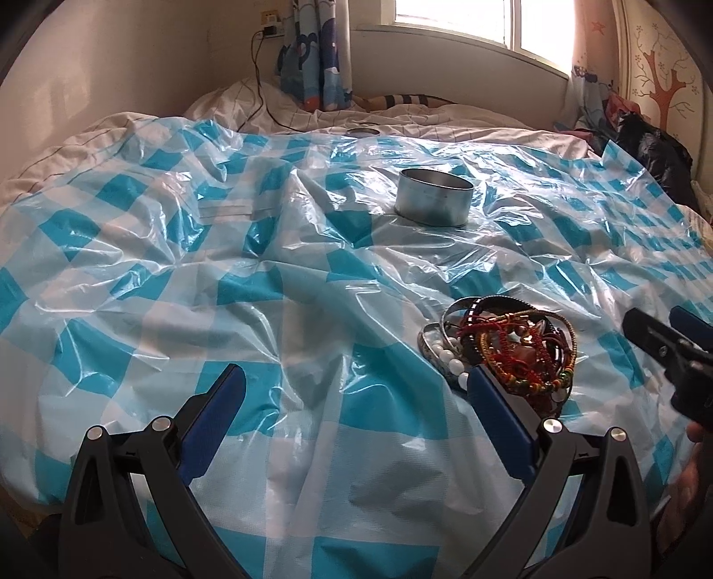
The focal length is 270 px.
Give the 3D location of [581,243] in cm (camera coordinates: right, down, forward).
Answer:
(31.9, -6.6, 28.4)

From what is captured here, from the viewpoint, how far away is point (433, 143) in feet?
2.159

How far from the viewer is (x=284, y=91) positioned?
0.818 meters

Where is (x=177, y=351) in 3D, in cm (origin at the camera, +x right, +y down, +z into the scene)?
(-12.5, 4.3, 16.3)

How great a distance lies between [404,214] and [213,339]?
0.250m

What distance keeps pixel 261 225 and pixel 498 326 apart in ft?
0.899

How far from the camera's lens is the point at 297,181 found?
32.7 cm

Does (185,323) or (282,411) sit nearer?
(282,411)

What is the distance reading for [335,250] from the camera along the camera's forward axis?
23.2 cm

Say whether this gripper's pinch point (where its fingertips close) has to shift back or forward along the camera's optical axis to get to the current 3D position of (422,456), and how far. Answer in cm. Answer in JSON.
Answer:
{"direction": "back", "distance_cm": 2.7}

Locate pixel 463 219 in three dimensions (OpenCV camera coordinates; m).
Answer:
(0.132, -0.086, 0.308)

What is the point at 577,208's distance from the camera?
1.190 ft

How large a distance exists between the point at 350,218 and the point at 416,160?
0.982 ft

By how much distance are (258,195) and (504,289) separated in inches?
12.83

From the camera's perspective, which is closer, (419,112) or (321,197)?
(321,197)

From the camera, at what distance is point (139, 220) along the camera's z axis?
0.768 feet

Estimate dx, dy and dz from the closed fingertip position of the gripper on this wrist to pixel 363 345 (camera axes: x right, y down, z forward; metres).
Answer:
(0.005, -0.003, 0.025)

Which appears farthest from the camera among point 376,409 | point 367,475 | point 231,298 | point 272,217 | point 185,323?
point 272,217

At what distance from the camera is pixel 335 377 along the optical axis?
13.8 cm

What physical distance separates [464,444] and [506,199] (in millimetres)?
373

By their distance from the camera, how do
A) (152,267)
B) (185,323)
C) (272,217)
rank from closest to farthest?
(185,323)
(152,267)
(272,217)

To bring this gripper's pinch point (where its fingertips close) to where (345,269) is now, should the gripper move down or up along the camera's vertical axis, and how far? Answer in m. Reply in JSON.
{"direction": "up", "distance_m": 0.051}

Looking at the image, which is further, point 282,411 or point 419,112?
point 419,112

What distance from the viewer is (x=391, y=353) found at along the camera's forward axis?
0.143m

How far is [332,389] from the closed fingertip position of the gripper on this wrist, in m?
0.018

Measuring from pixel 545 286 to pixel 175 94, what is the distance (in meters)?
1.154

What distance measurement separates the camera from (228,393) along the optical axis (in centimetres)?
9.3
